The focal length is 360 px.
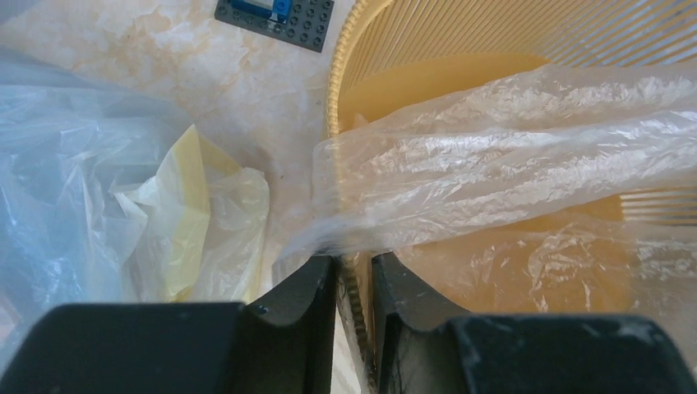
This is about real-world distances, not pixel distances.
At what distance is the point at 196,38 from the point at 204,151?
0.193m

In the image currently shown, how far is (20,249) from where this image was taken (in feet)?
0.676

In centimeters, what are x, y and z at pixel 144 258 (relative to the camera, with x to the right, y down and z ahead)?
(-15.6, 4.6, 26.2)

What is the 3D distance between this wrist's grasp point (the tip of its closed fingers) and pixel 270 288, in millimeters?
283

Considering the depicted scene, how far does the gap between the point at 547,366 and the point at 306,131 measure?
41.2cm

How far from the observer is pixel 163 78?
15.55 inches

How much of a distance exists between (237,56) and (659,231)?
0.429 meters

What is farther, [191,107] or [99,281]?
[191,107]

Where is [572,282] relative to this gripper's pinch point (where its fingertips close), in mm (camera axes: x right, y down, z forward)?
(149, 39, 92)

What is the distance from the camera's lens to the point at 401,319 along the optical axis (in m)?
0.066

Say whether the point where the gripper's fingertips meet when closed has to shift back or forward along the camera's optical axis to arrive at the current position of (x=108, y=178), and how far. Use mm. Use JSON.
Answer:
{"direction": "forward", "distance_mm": 74}

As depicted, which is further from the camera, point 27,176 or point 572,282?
point 572,282

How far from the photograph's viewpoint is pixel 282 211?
41.2cm

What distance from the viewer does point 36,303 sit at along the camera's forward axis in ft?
0.704

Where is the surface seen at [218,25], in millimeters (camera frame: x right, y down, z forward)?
(-159, -201, 411)

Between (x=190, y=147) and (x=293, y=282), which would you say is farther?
(x=190, y=147)

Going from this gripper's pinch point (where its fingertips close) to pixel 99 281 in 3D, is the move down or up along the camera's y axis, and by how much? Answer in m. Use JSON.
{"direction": "down", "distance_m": 0.034}

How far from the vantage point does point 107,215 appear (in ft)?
0.713

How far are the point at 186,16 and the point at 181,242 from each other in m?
0.278

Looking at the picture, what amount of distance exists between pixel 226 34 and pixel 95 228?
0.953 feet

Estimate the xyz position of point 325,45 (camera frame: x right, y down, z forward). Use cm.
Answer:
(-3.6, -18.7, 43.6)

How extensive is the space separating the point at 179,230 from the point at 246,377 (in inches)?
10.54

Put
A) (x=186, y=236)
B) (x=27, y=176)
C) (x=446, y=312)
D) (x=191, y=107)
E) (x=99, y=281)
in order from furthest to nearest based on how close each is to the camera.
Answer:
(x=191, y=107), (x=186, y=236), (x=99, y=281), (x=27, y=176), (x=446, y=312)

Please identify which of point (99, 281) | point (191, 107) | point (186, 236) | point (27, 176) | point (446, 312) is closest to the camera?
point (446, 312)

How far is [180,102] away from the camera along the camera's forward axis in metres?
0.397

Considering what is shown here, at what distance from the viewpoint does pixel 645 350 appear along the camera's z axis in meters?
0.031

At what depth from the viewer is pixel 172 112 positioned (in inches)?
11.01
